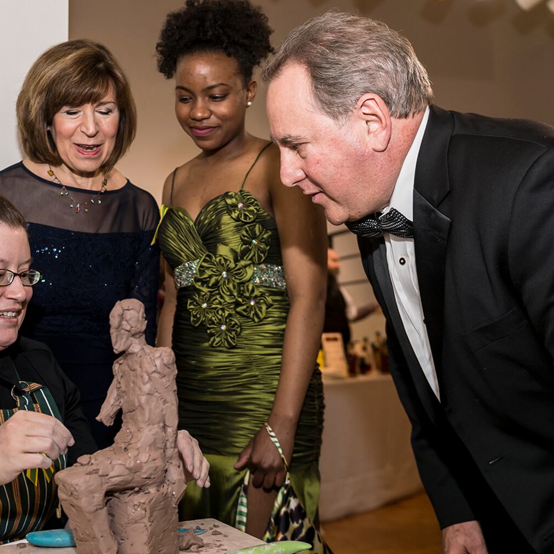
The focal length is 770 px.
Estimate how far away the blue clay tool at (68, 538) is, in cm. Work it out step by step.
Edge pixels: (26, 535), (200, 533)
Real size across the line of sight ~ 30.9 cm
Size in pixels = sqrt((200 - 26)**2 + (535 - 533)**2) = 174 px
Distance from the camera = focal length * real size / size in pixels = 770 * 30.9 / 174 = 136.7 cm
